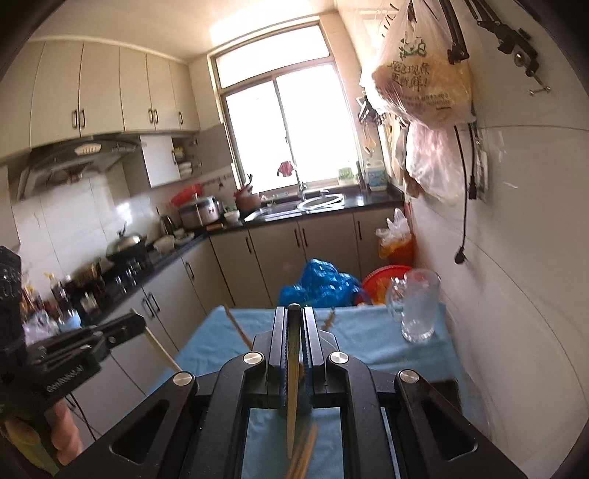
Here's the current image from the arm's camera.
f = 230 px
[request] Tell me which of the point at column 328, row 391 and the point at column 308, row 227 is more distant from the lens.
A: the point at column 328, row 391 B: the point at column 308, row 227
[reply] B
[request] What is the depth value of the point at column 213, row 269?
A: 4.5 meters B: 1.7 meters C: 2.8 meters D: 1.1 meters
[reply] B
[request] Which is the more distant of the point at column 110, row 244 and the point at column 343, row 371?
A: the point at column 343, row 371 B: the point at column 110, row 244
[reply] B
[request] Tell me the distance from the viewpoint to the point at column 248, row 230.
A: 1.6 meters B: 2.8 meters
[reply] A
